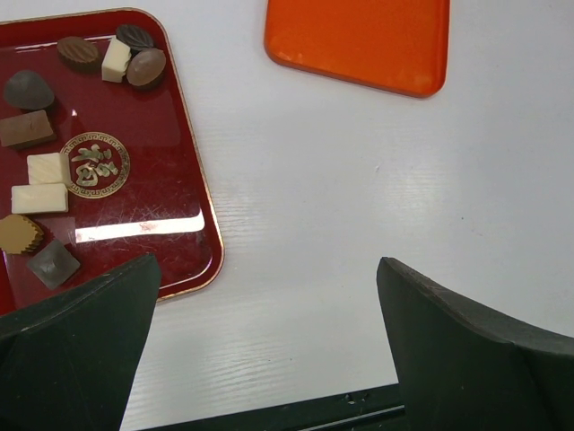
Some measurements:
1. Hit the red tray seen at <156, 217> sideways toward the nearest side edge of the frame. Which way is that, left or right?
left
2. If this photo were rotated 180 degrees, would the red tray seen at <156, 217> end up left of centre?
no
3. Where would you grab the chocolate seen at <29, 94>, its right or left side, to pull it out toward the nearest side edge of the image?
left
